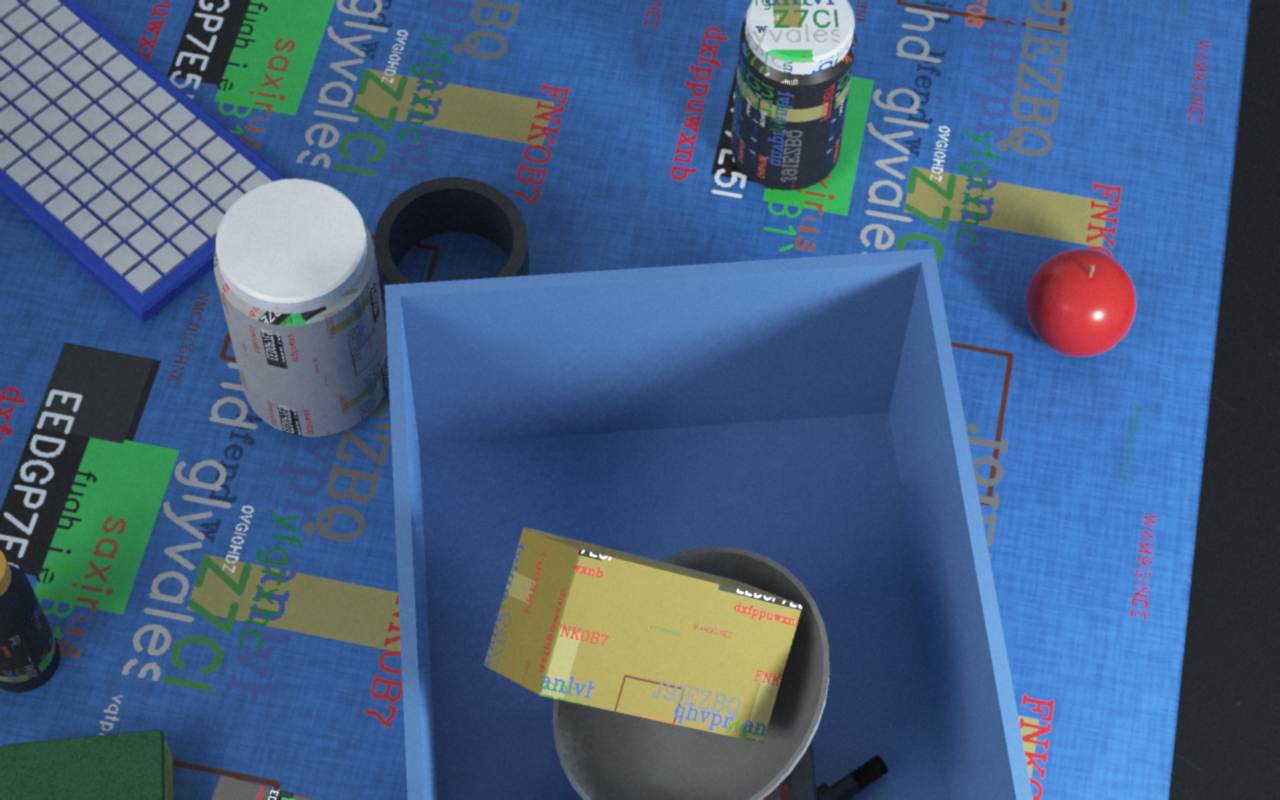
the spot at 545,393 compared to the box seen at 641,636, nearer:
the box seen at 641,636
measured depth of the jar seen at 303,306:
132 cm
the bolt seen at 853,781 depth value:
133 cm
